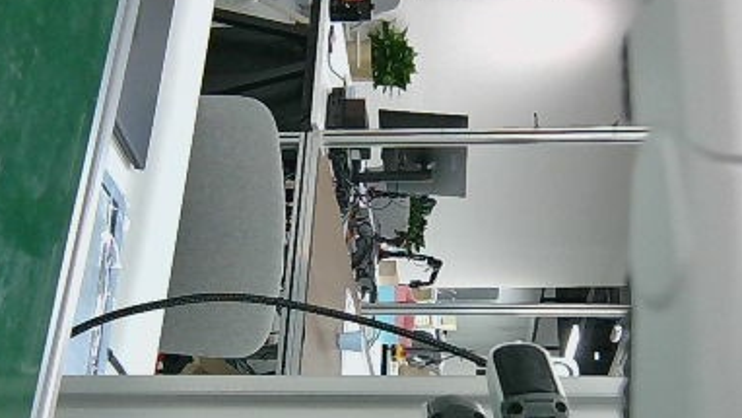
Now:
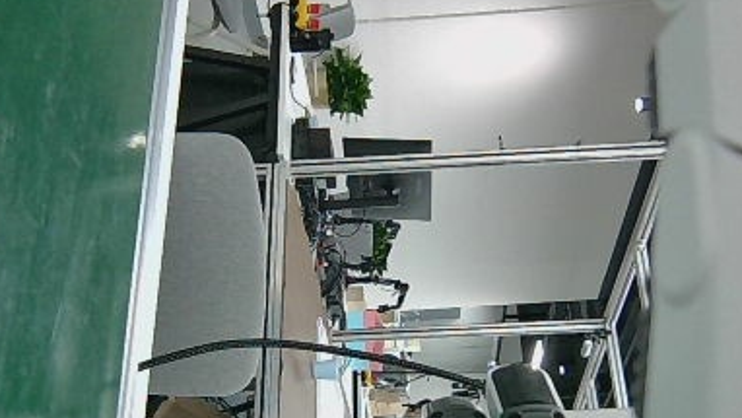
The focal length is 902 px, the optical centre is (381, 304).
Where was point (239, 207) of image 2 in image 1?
[260, 171]
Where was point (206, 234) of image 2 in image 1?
[226, 197]
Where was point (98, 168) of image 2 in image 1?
[30, 101]
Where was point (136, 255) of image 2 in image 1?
[79, 194]
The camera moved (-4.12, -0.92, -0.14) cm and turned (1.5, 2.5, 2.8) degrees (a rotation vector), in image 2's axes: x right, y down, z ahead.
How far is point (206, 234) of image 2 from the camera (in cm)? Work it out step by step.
In image 1: (226, 197)
Lens distortion: small
Corrected for the turn = (226, 197) rotated by (-1.5, -2.5, -2.8) degrees = (181, 229)
Parallax in x = 181 - 206 = -25 px
Pixels from centre = 181 - 381 = -200 px
Depth = (focal length · move right - pixels from centre · move ahead) / parallax = (902 · (-4.12) - (-200) · (-0.14)) / (-25) = (-3716.24 - 28) / (-25) = -3744.24 / (-25) = 149.8 cm
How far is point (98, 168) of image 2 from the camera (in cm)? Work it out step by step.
In image 1: (30, 101)
Lens distortion: small
Corrected for the turn = (30, 101) rotated by (-1.5, -2.5, -2.8) degrees = (-23, 141)
Parallax in x = -23 - 98 = -121 px
Pixels from centre = -23 - 381 = -404 px
Depth = (focal length · move right - pixels from centre · move ahead) / parallax = (902 · (-4.12) - (-404) · (-0.14)) / (-121) = (-3716.24 - 56.56) / (-121) = -3772.8 / (-121) = 31.2 cm
